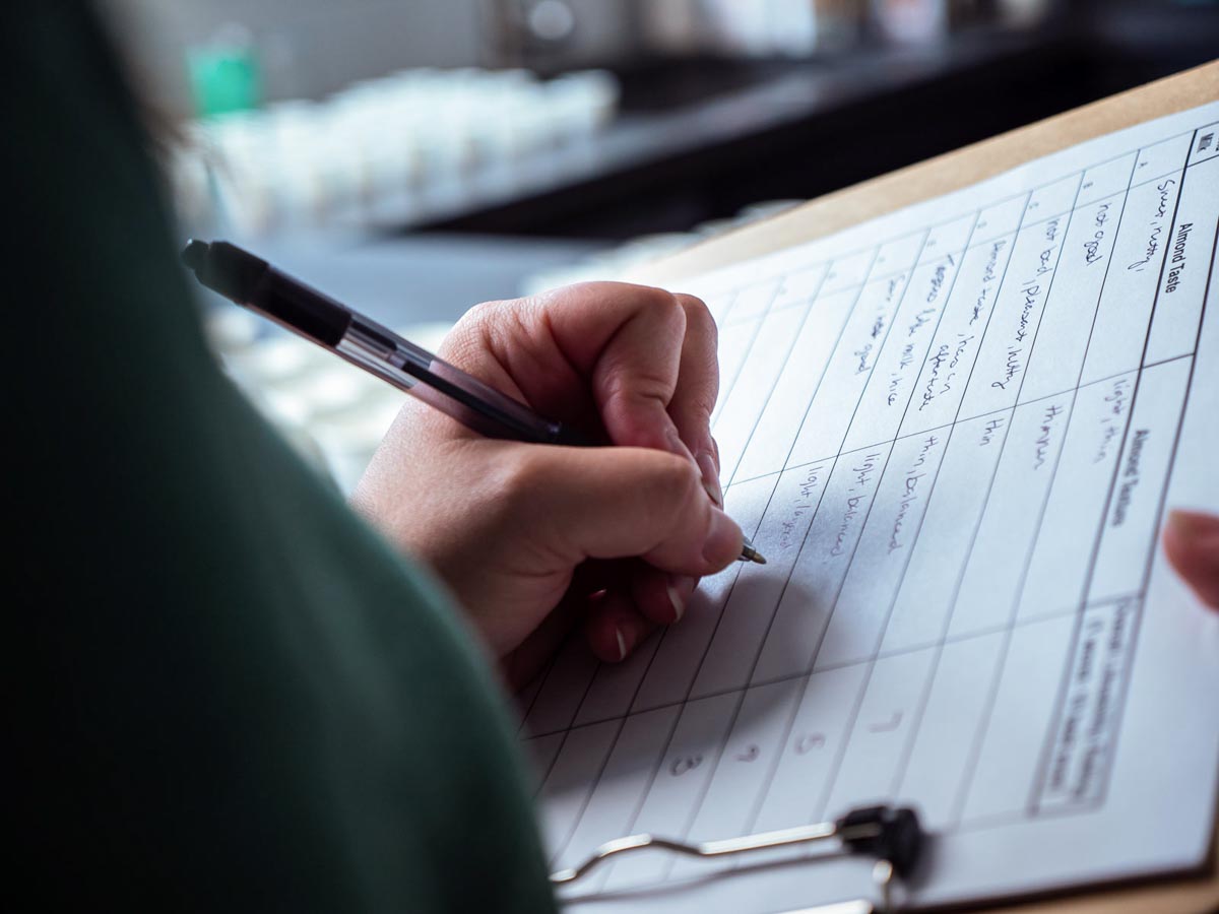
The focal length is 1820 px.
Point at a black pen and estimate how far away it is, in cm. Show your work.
Pixel: (377, 351)
Edges: (187, 249), (762, 561)
Size in the image = √((762 - 187)² + (561 - 249)²) = 654 px
Actual size ≈ 13.3 cm
Depth = focal length × actual size / size in the image = 1820 × 13.3 / 654 = 37.0 cm
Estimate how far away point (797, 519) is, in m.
0.38
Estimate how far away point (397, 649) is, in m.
0.26
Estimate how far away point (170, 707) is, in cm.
23.7
